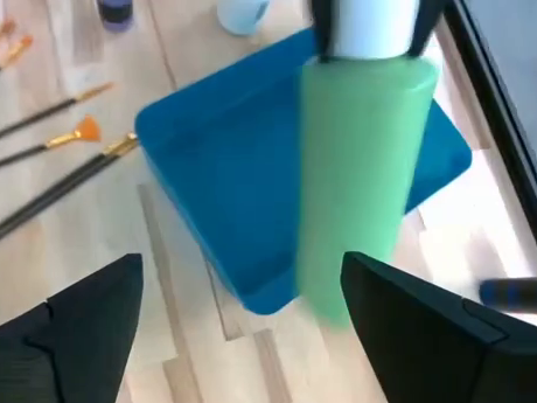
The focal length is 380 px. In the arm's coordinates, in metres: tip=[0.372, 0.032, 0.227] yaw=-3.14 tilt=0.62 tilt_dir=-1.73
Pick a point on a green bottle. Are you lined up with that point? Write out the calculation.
Green bottle: at (367, 83)
Where the gripper would land if lowered straight down: (197, 294)
Offset right in the image ≈ 0.038 m
Offset up in the image ≈ 0.060 m
Image right, in the arm's axes = (cos(yaw), sin(yaw)) = (cos(-3.14), sin(-3.14)) = (-1.000, -0.002)
Image up, in the arm's axes = (-sin(yaw), cos(yaw)) = (0.002, -1.000)
Move = offset right · image right + offset up · image up = 0.038 · (-1.000, -0.002) + 0.060 · (0.002, -1.000) = (-0.038, -0.060) m
Goal = tip + move = (0.372, 0.032) + (-0.038, -0.060) = (0.334, -0.028) m
Distance to move = √((-0.038)² + (-0.060)²) = 0.071 m
Lined up (within 0.02 m)? 0.071 ≥ 0.02, so no
